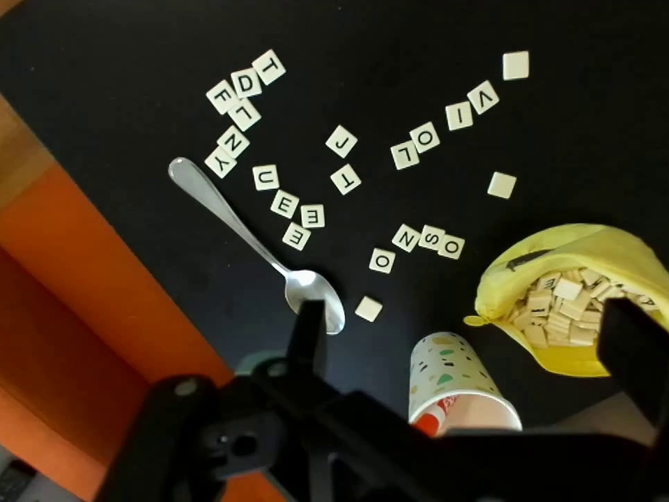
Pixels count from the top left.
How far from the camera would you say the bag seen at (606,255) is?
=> Approximately 38.4 cm.
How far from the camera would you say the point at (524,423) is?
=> Approximately 50.8 cm.
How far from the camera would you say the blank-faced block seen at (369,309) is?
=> Approximately 46.0 cm.
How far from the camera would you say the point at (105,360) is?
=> Approximately 97.9 cm.
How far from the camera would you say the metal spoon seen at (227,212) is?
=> Approximately 43.4 cm.
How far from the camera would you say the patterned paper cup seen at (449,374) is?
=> Approximately 39.2 cm.
